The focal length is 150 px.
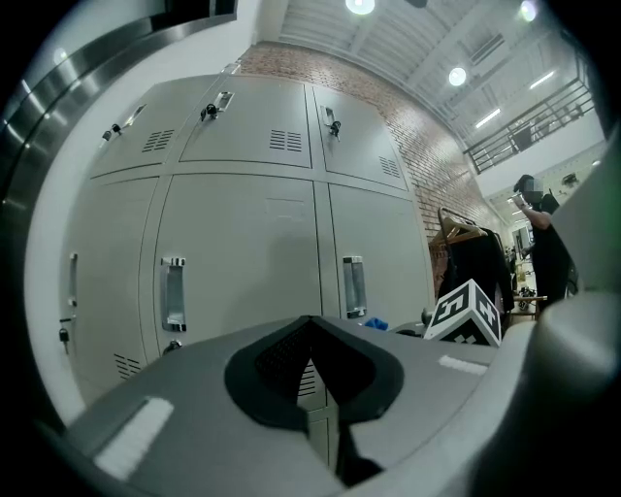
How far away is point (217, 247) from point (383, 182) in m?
0.39

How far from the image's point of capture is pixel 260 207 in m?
0.23

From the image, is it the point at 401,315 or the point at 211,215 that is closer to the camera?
the point at 211,215

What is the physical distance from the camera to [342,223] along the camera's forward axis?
266 millimetres

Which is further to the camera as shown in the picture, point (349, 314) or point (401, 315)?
point (401, 315)

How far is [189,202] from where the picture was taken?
19.5 centimetres

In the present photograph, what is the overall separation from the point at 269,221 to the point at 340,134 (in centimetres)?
31.8

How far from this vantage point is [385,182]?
1.109ft

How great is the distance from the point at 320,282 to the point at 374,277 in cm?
10.9

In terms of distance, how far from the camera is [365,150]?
1.136 ft

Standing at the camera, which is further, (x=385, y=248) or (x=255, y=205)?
(x=385, y=248)

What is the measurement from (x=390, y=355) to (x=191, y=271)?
24.4 centimetres

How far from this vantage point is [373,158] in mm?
348

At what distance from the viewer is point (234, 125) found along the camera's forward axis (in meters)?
0.25

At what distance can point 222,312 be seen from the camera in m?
0.18

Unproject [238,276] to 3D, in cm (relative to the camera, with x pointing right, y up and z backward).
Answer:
(-10.4, -4.3, -19.7)

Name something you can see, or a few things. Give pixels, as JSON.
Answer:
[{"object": "person", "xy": [542, 242]}]

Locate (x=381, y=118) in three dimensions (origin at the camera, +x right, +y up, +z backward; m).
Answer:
(0.290, 0.520, -0.448)
